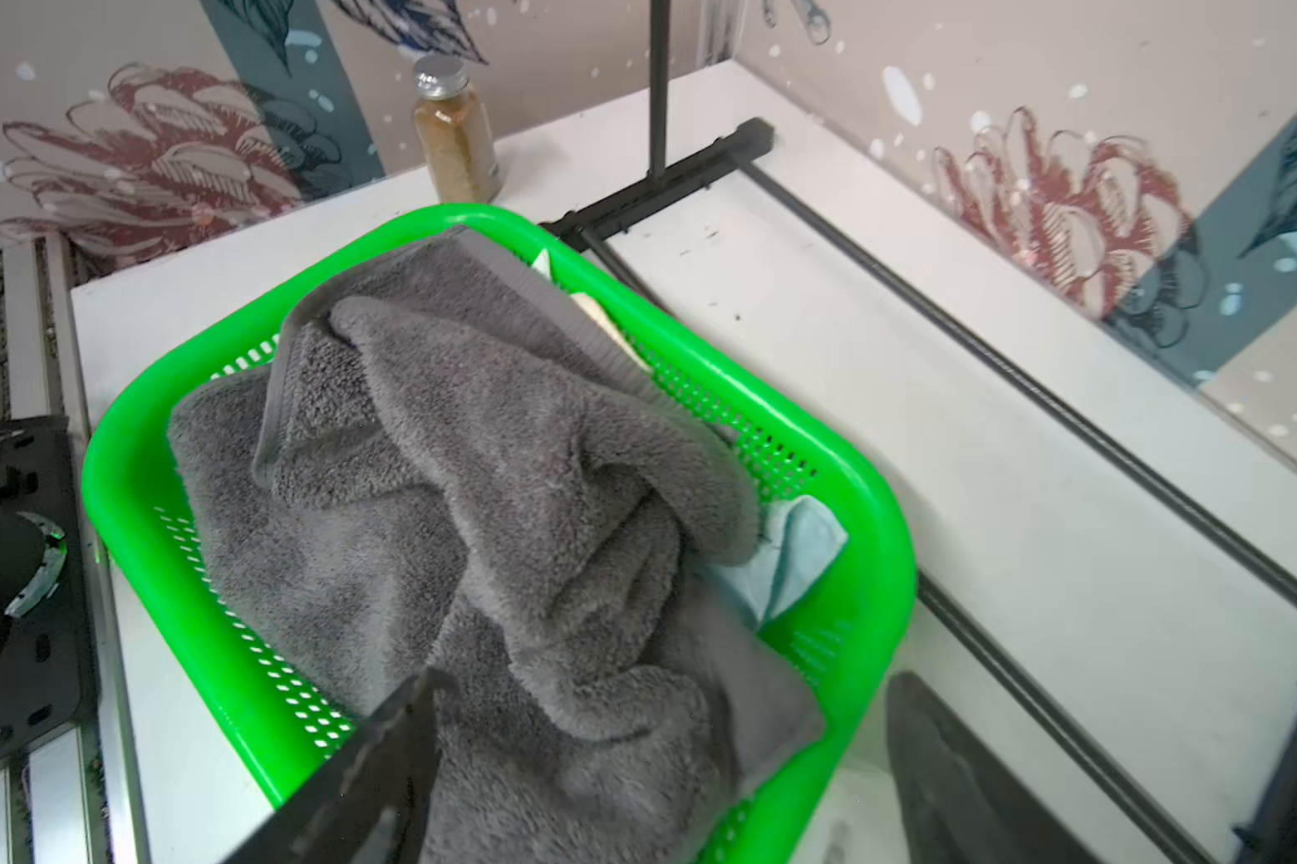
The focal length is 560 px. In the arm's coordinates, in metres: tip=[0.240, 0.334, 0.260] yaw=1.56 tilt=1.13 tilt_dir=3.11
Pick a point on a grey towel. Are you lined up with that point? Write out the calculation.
Grey towel: pixel (473, 453)
Spot straight below the gripper: (647, 782)
Error right in the picture ≈ -0.070 m
Error up in the picture ≈ 0.094 m
Picture right, in the arm's axes = (cos(yaw), sin(yaw)) = (cos(1.56), sin(1.56)) = (0.011, 1.000)
Picture up, in the arm's axes = (-sin(yaw), cos(yaw)) = (-1.000, 0.011)
Move = error right * picture right + error up * picture up = -0.070 * (0.011, 1.000) + 0.094 * (-1.000, 0.011) = (-0.095, -0.069) m
New position = tip + move = (0.240, 0.334) + (-0.095, -0.069) = (0.145, 0.265) m
Distance to move = sqrt((-0.095)^2 + (-0.069)^2) = 0.117 m
Lined up (within 0.02 m)? 0.117 >= 0.02, so no
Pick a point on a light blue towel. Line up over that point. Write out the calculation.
Light blue towel: pixel (797, 557)
Spot straight below the gripper: (647, 782)
Error right in the picture ≈ 0.081 m
Error up in the picture ≈ 0.101 m
Picture right, in the arm's axes = (cos(yaw), sin(yaw)) = (cos(1.56), sin(1.56)) = (0.011, 1.000)
Picture up, in the arm's axes = (-sin(yaw), cos(yaw)) = (-1.000, 0.011)
Move = error right * picture right + error up * picture up = 0.081 * (0.011, 1.000) + 0.101 * (-1.000, 0.011) = (-0.100, 0.082) m
New position = tip + move = (0.240, 0.334) + (-0.100, 0.082) = (0.140, 0.416) m
Distance to move = sqrt((-0.100)^2 + 0.082^2) = 0.129 m
Lined up before the move (within 0.02 m)? 0.129 >= 0.02, so no
